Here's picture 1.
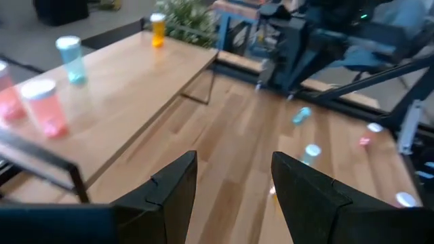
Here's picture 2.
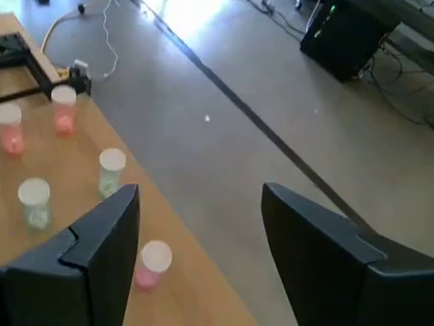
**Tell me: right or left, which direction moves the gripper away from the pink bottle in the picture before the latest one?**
Right

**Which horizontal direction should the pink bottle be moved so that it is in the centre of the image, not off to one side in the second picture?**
Right

